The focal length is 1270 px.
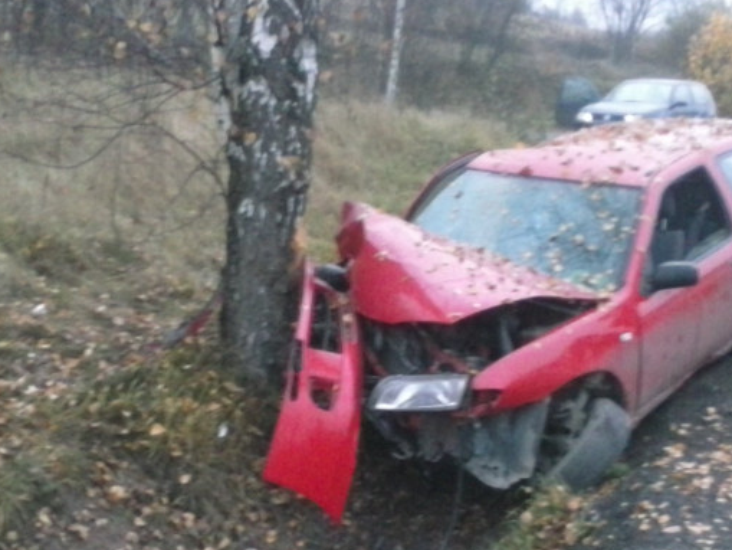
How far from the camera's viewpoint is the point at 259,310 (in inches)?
276

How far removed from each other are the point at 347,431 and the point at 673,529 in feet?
5.03

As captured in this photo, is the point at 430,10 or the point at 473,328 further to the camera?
the point at 430,10

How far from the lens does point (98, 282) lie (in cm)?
864

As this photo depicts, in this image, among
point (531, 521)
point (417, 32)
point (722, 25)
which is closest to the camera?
point (531, 521)

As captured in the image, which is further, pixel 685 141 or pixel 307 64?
pixel 685 141

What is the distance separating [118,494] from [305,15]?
2650 millimetres

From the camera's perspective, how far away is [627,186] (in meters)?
7.35

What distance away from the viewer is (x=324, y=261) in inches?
417

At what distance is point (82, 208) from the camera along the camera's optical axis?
1000cm

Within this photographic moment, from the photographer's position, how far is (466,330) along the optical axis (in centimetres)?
642

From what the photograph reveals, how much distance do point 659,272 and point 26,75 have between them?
738cm

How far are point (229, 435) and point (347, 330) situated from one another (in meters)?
0.85

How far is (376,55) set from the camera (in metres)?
24.9

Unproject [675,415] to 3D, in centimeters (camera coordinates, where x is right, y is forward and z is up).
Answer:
(177, 725, -80)

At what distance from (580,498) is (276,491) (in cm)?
158

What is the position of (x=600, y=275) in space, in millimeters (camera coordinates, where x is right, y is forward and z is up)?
(1257, 6830, -4)

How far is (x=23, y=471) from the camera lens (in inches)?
224

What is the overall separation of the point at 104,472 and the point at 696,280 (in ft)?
10.7

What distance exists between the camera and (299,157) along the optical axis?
6.86m

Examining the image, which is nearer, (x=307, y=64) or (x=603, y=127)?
(x=307, y=64)

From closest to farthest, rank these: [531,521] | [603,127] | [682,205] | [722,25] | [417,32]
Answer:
1. [531,521]
2. [682,205]
3. [603,127]
4. [417,32]
5. [722,25]

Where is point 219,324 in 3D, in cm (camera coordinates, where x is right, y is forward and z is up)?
(-83, 722, -28)
